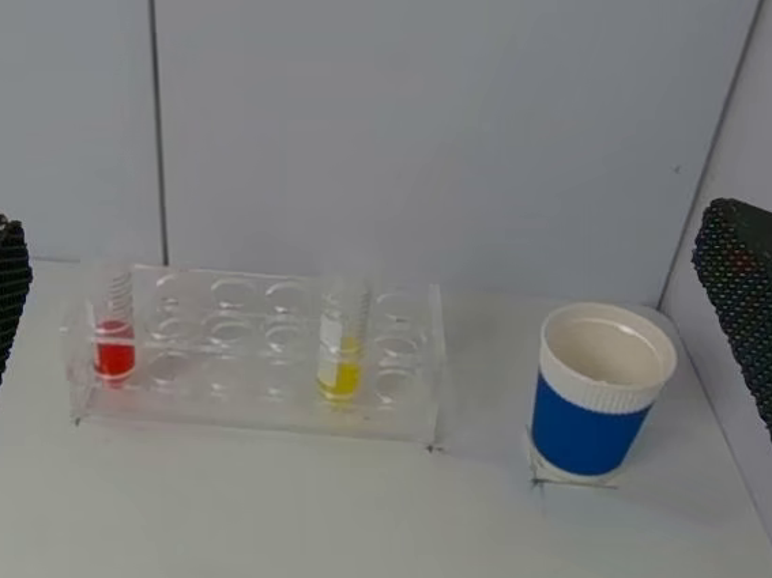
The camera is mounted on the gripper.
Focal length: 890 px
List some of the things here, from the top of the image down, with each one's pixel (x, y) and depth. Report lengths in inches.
1. tube with yellow liquid: [343, 325]; 20.8 in
2. tube with red liquid: [115, 350]; 22.1 in
3. clear plastic tube rack: [343, 357]; 21.2 in
4. blue and white cup: [603, 367]; 20.8 in

